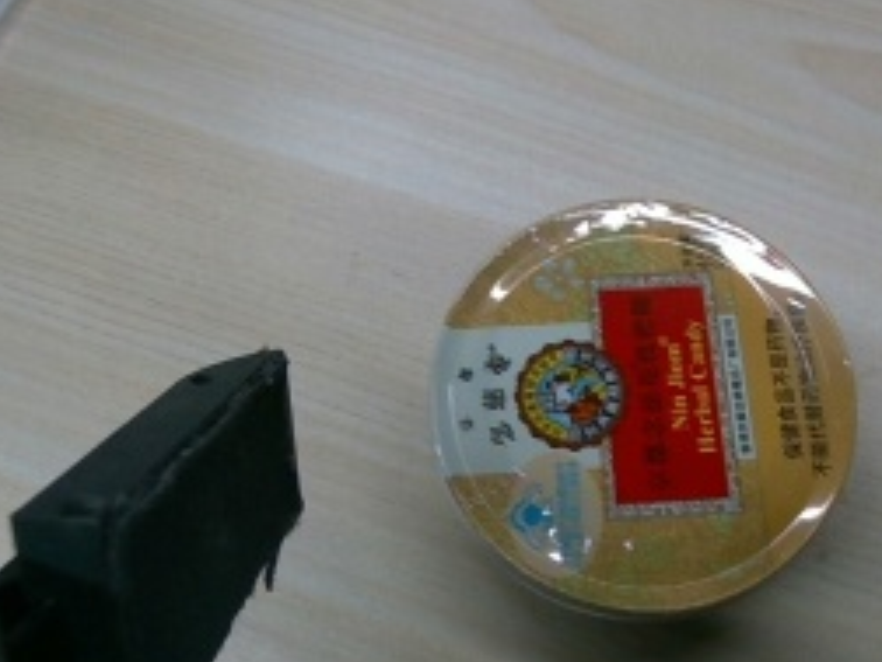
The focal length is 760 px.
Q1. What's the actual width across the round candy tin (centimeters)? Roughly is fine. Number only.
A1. 7

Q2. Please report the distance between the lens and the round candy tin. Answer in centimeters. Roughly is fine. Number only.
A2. 12

